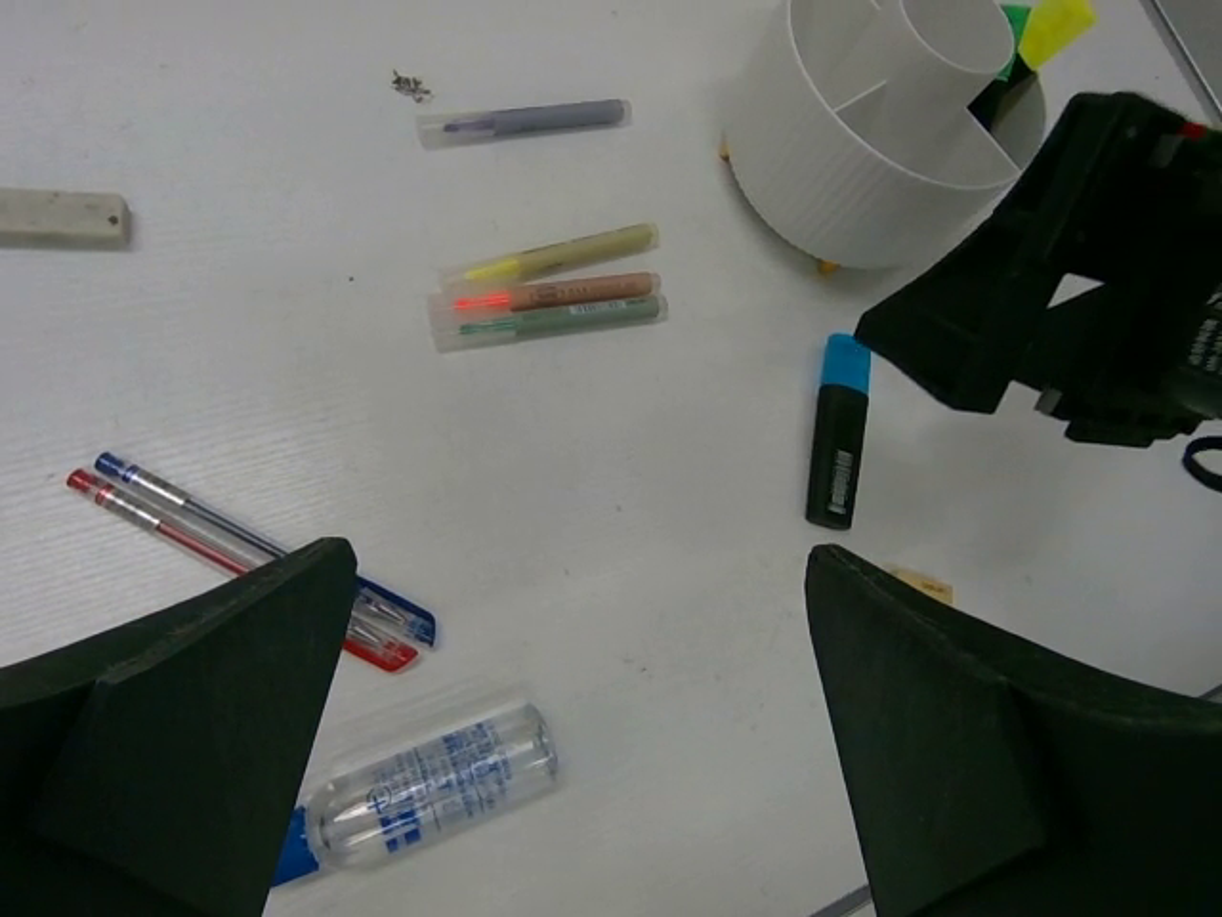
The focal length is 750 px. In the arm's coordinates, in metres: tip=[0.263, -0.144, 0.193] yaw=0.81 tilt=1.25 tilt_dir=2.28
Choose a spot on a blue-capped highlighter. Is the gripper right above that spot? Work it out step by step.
Blue-capped highlighter: at (842, 409)
Where the gripper would land: (463, 653)
Gap right in the picture ≈ 0.180 m
Gap up in the picture ≈ 0.126 m
Picture right, in the arm's axes = (cos(yaw), sin(yaw)) = (cos(0.81), sin(0.81)) = (0.689, 0.724)
Picture up, in the arm's axes = (-sin(yaw), cos(yaw)) = (-0.724, 0.689)
Move = gap right · picture right + gap up · picture up = 0.180 · (0.689, 0.724) + 0.126 · (-0.724, 0.689) = (0.033, 0.217) m
Goal = tip + move = (0.263, -0.144) + (0.033, 0.217) = (0.296, 0.073) m
Distance to move = √(0.033² + 0.217²) = 0.219 m
Lined up (within 0.02 m)? 0.219 ≥ 0.02, so no
